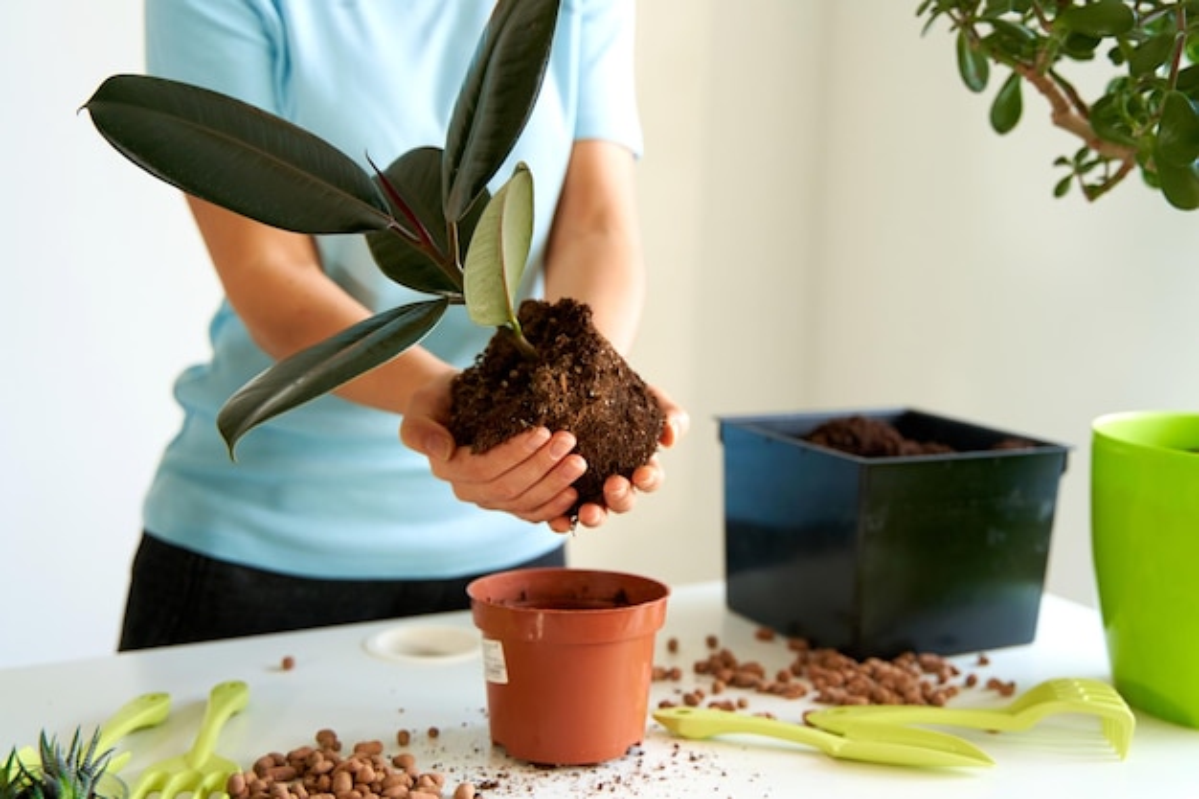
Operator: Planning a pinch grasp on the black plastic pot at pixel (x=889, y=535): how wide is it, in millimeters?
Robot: 228 millimeters
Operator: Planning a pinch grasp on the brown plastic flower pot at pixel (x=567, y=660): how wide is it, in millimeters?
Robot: 115 millimeters
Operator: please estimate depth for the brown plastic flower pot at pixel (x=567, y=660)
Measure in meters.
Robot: 1.217 meters
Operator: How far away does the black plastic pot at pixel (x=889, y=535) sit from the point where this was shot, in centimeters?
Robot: 142.3 centimeters
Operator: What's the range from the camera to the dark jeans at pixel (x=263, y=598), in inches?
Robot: 59.1 inches
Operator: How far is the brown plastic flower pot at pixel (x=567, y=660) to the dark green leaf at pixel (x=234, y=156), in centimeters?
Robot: 35.1 centimeters
